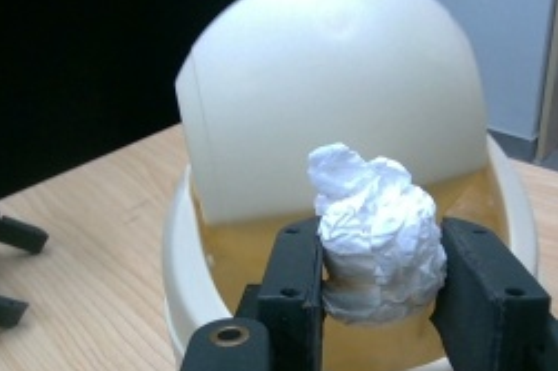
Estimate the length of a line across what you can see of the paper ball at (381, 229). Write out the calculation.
True size ≈ 2.2 cm
Opposite edges: (320, 238), (437, 222)
Apparent size = √((437 - 320)² + (238 - 222)²) = 118 px
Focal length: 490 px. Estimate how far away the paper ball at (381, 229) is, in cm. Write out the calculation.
Depth = focal length × true size / apparent size = 490 × 2.2 / 118 = 9.1 cm
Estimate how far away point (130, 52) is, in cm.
103.0
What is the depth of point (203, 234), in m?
0.143
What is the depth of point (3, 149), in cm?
92.6
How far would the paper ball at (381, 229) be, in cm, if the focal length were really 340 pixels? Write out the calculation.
Depth = focal length × true size / apparent size = 340 × 2.2 / 118 = 6.3 cm
